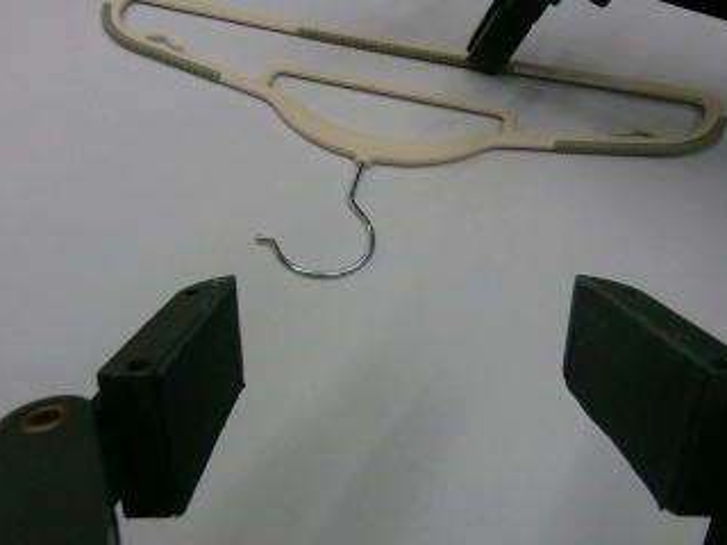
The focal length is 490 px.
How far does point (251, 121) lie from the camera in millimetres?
277

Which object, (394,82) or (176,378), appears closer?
(176,378)

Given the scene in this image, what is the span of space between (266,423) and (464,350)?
0.268ft

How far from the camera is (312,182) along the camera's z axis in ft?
0.825

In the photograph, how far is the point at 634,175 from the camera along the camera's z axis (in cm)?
27.9

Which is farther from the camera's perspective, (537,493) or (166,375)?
(537,493)

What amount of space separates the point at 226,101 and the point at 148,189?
8.1 centimetres

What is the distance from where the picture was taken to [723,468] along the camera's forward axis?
68mm

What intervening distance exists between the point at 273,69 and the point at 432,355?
21.3 centimetres

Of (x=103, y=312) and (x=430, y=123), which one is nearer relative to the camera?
(x=103, y=312)

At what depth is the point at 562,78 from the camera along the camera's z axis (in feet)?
1.097

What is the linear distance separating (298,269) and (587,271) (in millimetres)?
135

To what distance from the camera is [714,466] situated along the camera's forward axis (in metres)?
0.068

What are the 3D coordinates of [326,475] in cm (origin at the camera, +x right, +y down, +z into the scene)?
(-1.2, 6.8, 16.3)

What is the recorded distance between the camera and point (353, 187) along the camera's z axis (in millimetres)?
250

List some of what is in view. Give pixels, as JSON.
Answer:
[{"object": "hanger", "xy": [396, 146]}]

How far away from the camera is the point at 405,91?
0.306 m

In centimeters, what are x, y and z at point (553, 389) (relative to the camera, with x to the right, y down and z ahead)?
(7.4, 4.6, 19.2)
